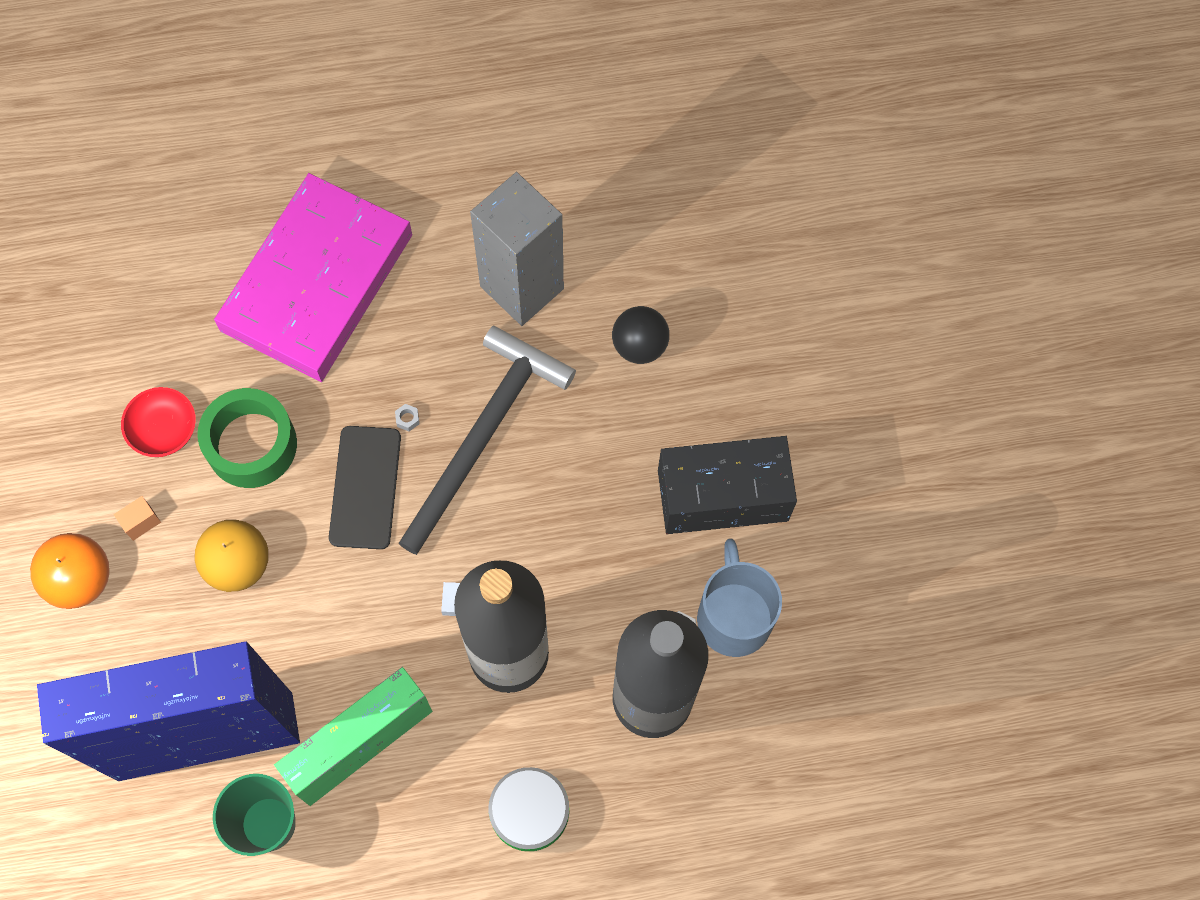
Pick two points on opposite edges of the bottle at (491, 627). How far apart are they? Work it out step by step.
Real span ≈ 8.2 cm
Endpoints: (461, 633), (545, 619)
Span in the image = √((545 − 461)² + (633 − 619)²) = 85 px
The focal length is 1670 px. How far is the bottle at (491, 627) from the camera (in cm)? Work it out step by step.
Distance from the camera = focal length × real span / span in the image = 1670 × 8.2 / 85 = 161.1 cm
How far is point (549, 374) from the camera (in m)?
1.93
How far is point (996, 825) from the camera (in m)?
1.79
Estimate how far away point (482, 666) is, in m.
1.72
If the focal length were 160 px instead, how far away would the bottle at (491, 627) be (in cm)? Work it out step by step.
Distance from the camera = focal length × real span / span in the image = 160 × 8.2 / 85 = 15.4 cm
